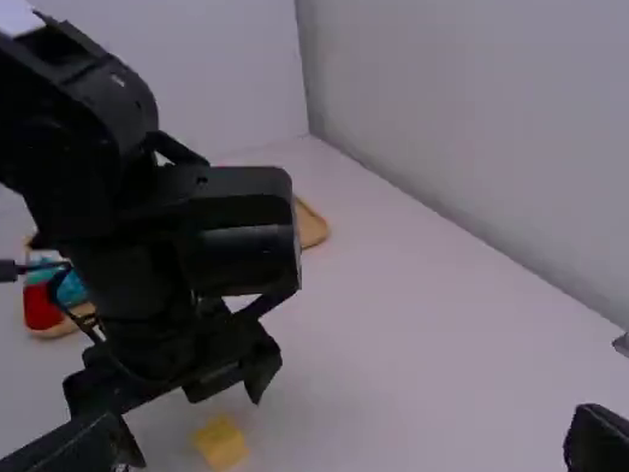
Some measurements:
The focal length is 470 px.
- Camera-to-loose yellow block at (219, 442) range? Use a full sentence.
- The distance between the lens and the loose yellow block at (219, 442) is 367 mm.
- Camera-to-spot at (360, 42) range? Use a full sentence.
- The distance between the lens and the spot at (360, 42) is 769 mm.
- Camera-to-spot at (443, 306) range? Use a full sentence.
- The distance between the lens and the spot at (443, 306) is 504 mm.
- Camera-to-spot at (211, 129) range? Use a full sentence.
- The distance between the lens and the spot at (211, 129) is 911 mm.
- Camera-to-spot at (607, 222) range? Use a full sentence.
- The distance between the lens and the spot at (607, 222) is 460 mm.
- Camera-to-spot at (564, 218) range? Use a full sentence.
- The distance between the lens and the spot at (564, 218) is 507 mm.
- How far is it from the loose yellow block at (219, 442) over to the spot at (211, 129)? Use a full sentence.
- The direct distance between the loose yellow block at (219, 442) and the spot at (211, 129) works out to 664 mm.
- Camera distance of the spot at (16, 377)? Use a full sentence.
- From the lens, the spot at (16, 377) is about 477 mm away.
